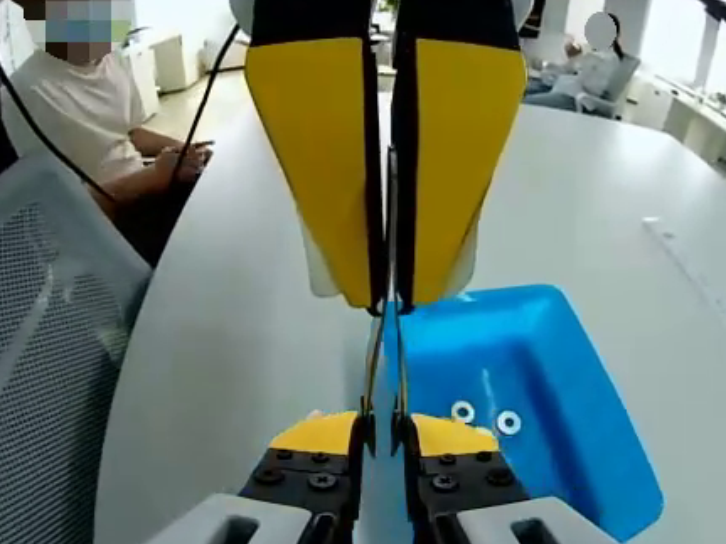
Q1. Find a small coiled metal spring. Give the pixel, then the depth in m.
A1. I don't see the small coiled metal spring anywhere in the frame.

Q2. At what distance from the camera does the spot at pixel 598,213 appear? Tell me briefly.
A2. It's roughly 0.372 m from the lens.

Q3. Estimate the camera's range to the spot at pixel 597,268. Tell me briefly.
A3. Roughly 0.300 m.

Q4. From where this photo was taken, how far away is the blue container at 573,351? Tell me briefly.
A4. About 0.190 m.

